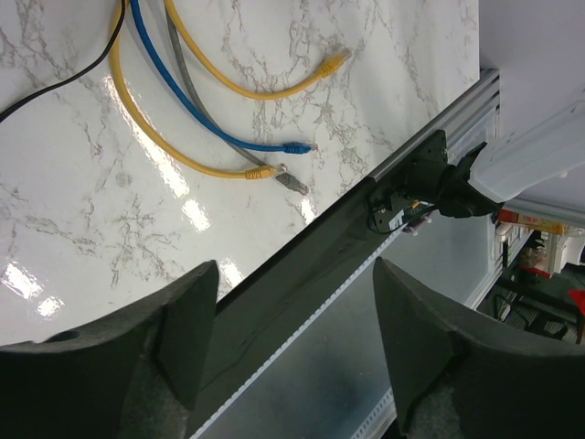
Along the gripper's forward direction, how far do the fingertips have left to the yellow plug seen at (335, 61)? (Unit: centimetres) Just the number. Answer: 30.1
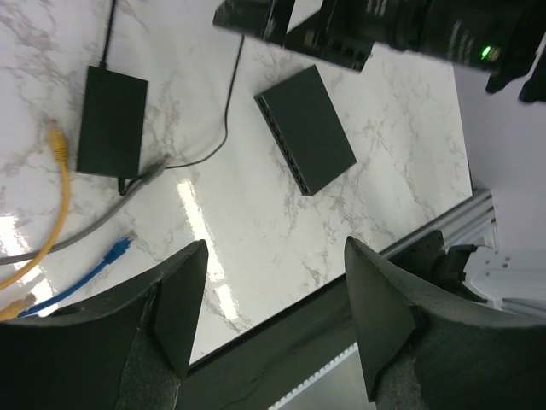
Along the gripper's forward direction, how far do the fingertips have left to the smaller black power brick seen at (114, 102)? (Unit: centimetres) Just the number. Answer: 21.2
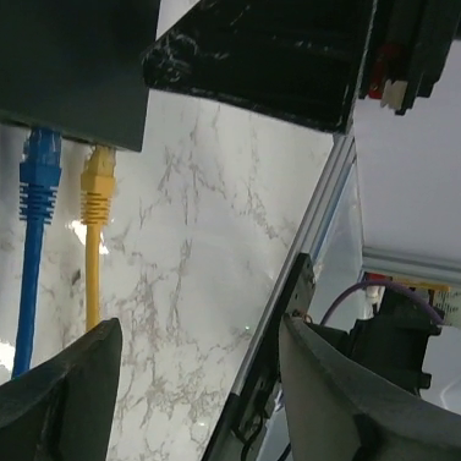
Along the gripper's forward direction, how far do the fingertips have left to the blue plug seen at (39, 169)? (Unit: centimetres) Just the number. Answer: 5.7
